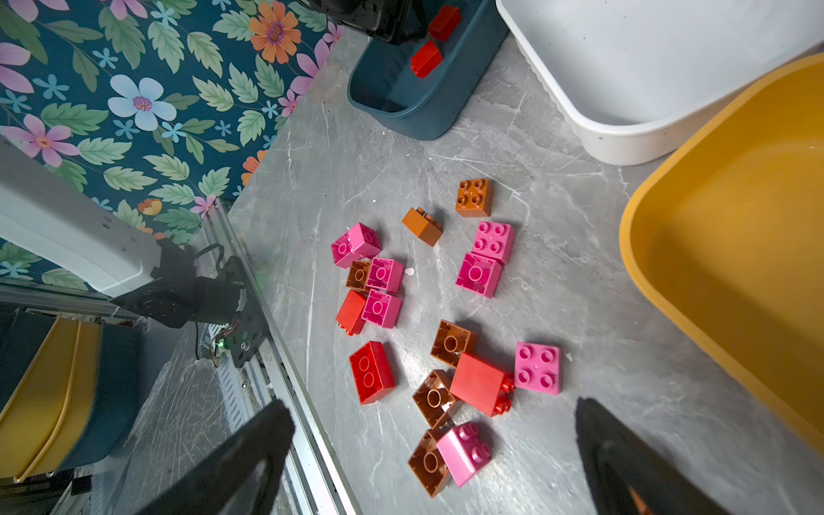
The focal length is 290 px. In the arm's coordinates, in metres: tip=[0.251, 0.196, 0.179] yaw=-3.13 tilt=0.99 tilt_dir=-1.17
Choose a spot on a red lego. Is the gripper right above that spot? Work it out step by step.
Red lego: at (370, 365)
Where the gripper would land: (535, 402)
Error right in the image ≈ -0.153 m
Error up in the image ≈ 0.028 m
Image right, in the arm's axes = (cos(yaw), sin(yaw)) = (cos(-3.13), sin(-3.13)) = (-1.000, -0.012)
Image up, in the arm's axes = (-sin(yaw), cos(yaw)) = (0.012, -1.000)
Move = error right × image right + error up × image up = -0.153 × (-1.000, -0.012) + 0.028 × (0.012, -1.000) = (0.153, -0.026) m
Goal = tip + move = (0.251, 0.196) + (0.153, -0.026) = (0.404, 0.170) m
Distance to move = √(0.153² + (-0.026)²) = 0.155 m
Lined up (within 0.02 m)? 0.155 ≥ 0.02, so no
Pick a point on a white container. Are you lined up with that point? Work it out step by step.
White container: at (639, 67)
Where the gripper would land: (535, 402)
Error right in the image ≈ 0.131 m
Error up in the image ≈ 0.260 m
Image right, in the arm's axes = (cos(yaw), sin(yaw)) = (cos(-3.13), sin(-3.13)) = (-1.000, -0.012)
Image up, in the arm's axes = (-sin(yaw), cos(yaw)) = (0.012, -1.000)
Move = error right × image right + error up × image up = 0.131 × (-1.000, -0.012) + 0.260 × (0.012, -1.000) = (-0.128, -0.262) m
Goal = tip + move = (0.251, 0.196) + (-0.128, -0.262) = (0.123, -0.066) m
Distance to move = √((-0.128)² + (-0.262)²) = 0.292 m
Lined up (within 0.02 m)? 0.292 ≥ 0.02, so no
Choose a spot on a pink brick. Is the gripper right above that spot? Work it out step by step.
Pink brick: at (536, 358)
Where the gripper would land: (535, 402)
Error right in the image ≈ 0.009 m
Error up in the image ≈ 0.029 m
Image right, in the arm's axes = (cos(yaw), sin(yaw)) = (cos(-3.13), sin(-3.13)) = (-1.000, -0.012)
Image up, in the arm's axes = (-sin(yaw), cos(yaw)) = (0.012, -1.000)
Move = error right × image right + error up × image up = 0.009 × (-1.000, -0.012) + 0.029 × (0.012, -1.000) = (-0.009, -0.029) m
Goal = tip + move = (0.251, 0.196) + (-0.009, -0.029) = (0.242, 0.167) m
Distance to move = √((-0.009)² + (-0.029)²) = 0.030 m
Lined up (within 0.02 m)? 0.030 ≥ 0.02, so no
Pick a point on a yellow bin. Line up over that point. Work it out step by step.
Yellow bin: at (722, 224)
Where the gripper would land: (535, 402)
Error right in the image ≈ 0.141 m
Error up in the image ≈ 0.107 m
Image right, in the arm's axes = (cos(yaw), sin(yaw)) = (cos(-3.13), sin(-3.13)) = (-1.000, -0.012)
Image up, in the arm's axes = (-sin(yaw), cos(yaw)) = (0.012, -1.000)
Move = error right × image right + error up × image up = 0.141 × (-1.000, -0.012) + 0.107 × (0.012, -1.000) = (-0.140, -0.109) m
Goal = tip + move = (0.251, 0.196) + (-0.140, -0.109) = (0.111, 0.087) m
Distance to move = √((-0.140)² + (-0.109)²) = 0.177 m
Lined up to begin with (within 0.02 m)? 0.177 ≥ 0.02, so no
